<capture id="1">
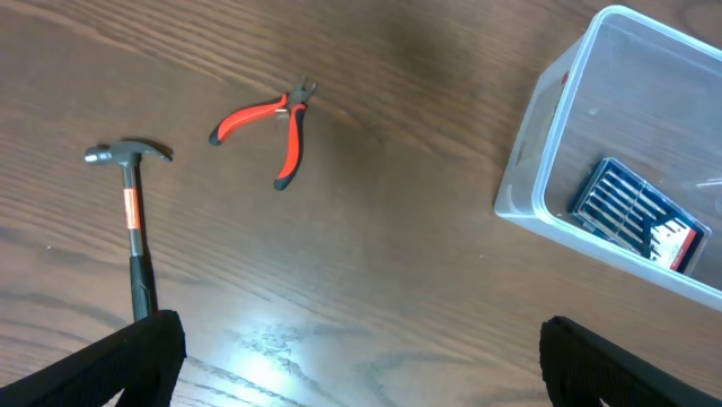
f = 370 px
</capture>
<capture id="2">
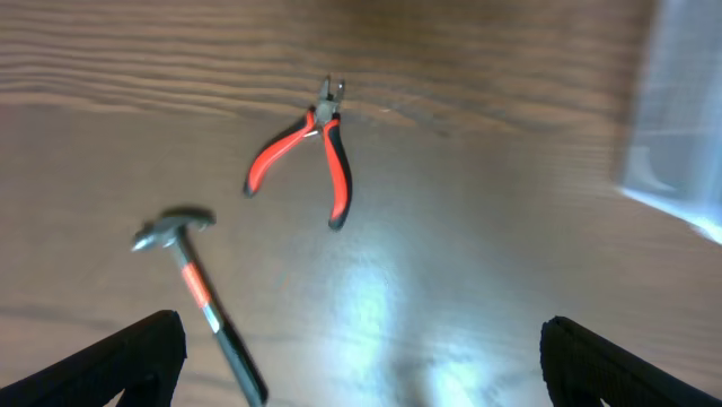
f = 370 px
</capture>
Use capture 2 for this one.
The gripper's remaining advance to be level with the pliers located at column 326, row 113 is 8 in.
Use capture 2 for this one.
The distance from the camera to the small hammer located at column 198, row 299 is 12 in.
